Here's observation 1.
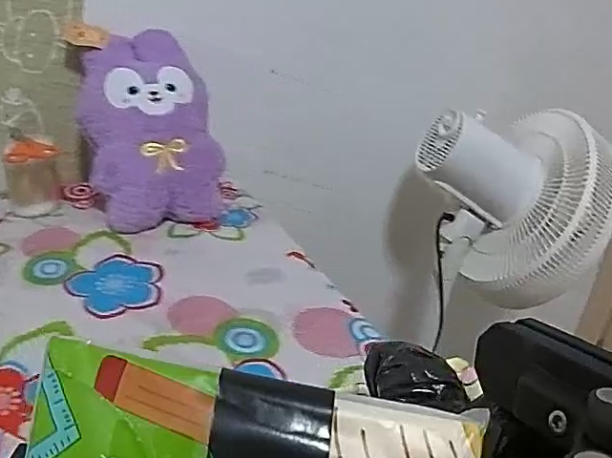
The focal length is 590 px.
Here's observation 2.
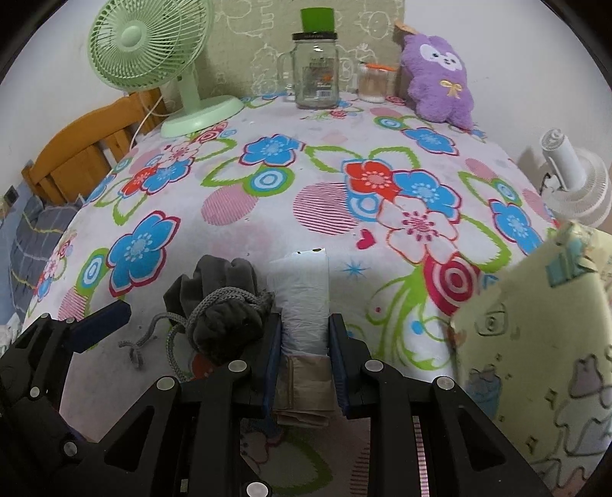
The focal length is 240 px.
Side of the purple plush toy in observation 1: left.
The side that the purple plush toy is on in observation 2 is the right.
